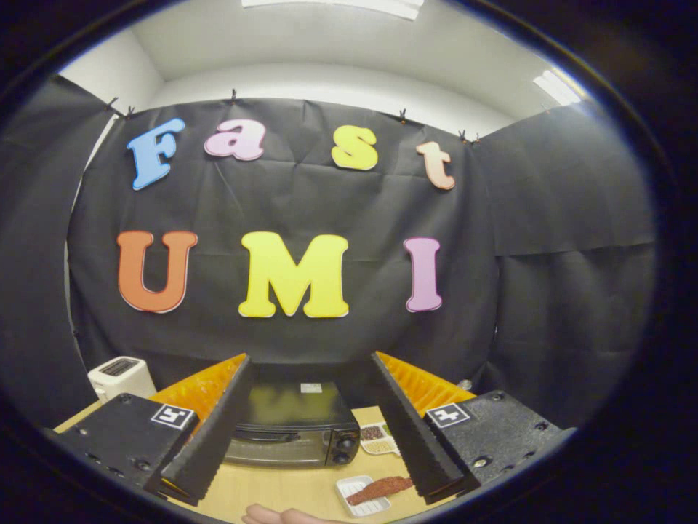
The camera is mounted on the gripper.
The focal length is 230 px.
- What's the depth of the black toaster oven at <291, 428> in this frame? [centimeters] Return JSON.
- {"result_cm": 30.3}
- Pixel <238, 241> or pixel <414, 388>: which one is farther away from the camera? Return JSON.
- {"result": "pixel <238, 241>"}
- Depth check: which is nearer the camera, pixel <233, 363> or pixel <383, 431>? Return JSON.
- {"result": "pixel <233, 363>"}
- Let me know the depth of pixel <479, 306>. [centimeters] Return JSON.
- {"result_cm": 88.4}
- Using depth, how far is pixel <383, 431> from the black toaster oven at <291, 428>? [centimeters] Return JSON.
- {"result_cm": 35.5}
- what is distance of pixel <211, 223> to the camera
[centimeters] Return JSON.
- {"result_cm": 64.3}
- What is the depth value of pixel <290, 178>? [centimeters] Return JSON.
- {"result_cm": 74.3}
